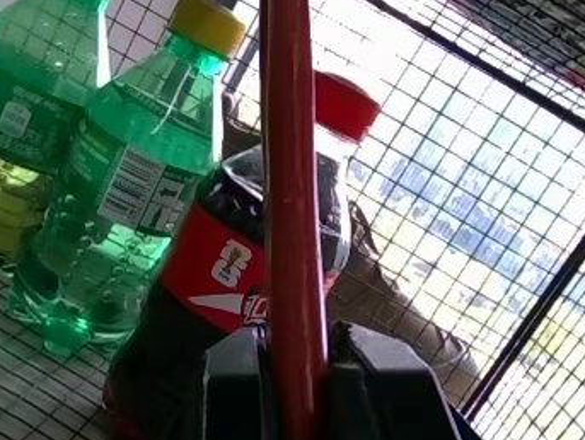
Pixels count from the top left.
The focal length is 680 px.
The red bottle opener at pixel x=294, y=183 lies at roughly 3.5 inches from the camera.
In camera coordinates, the point at x=295, y=295 has a depth of 3.3 inches.
In this image, the depth of the point at x=28, y=19 is roughly 11.1 inches.
Looking at the point at x=237, y=261 and the point at x=478, y=28, the one further back is the point at x=478, y=28.
The camera sees the point at x=396, y=425 at a depth of 2.7 inches.
